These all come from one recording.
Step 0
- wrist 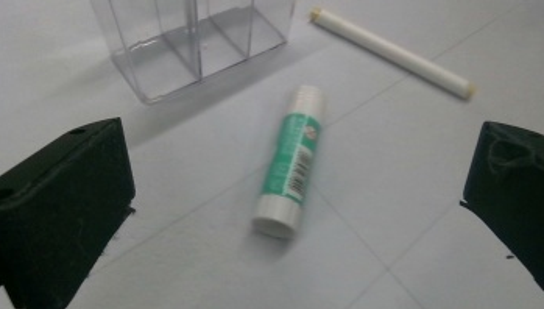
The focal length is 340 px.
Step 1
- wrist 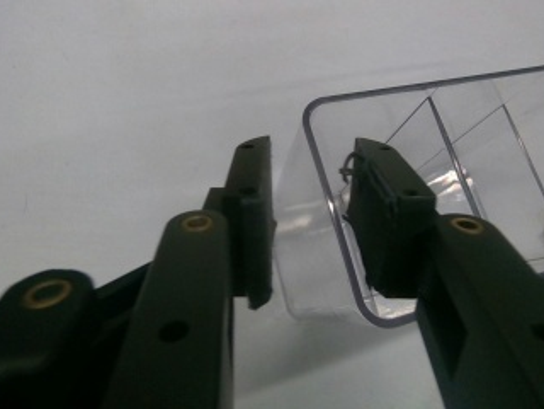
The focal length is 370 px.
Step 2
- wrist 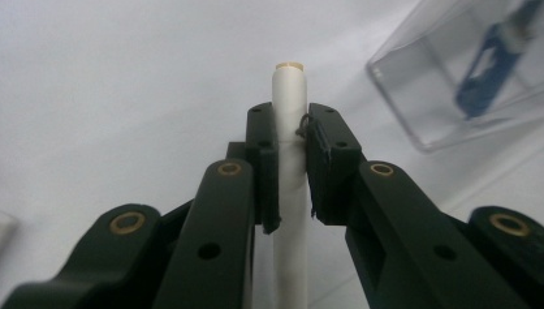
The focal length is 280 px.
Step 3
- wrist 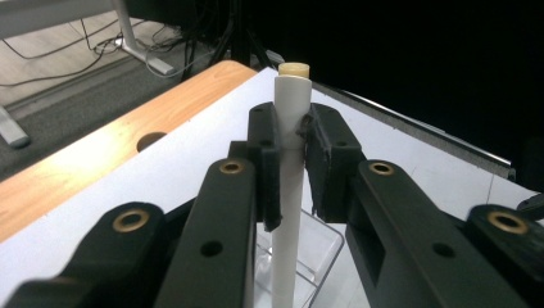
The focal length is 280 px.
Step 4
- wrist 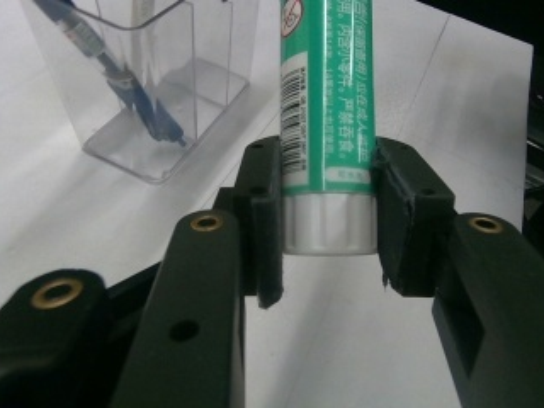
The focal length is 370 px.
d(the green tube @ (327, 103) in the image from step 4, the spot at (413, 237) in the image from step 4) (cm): 4
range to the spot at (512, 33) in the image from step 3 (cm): 66
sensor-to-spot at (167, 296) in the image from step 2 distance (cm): 5
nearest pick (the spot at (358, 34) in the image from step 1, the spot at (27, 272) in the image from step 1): spot at (27, 272) in the image from step 1
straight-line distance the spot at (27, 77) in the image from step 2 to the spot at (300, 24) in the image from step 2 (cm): 14
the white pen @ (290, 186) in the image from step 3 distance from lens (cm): 11
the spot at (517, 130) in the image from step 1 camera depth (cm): 23
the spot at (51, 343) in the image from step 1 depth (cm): 5
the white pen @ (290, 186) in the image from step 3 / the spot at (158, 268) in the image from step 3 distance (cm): 6
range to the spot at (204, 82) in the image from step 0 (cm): 24
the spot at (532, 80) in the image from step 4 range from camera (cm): 78
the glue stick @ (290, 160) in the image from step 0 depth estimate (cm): 19
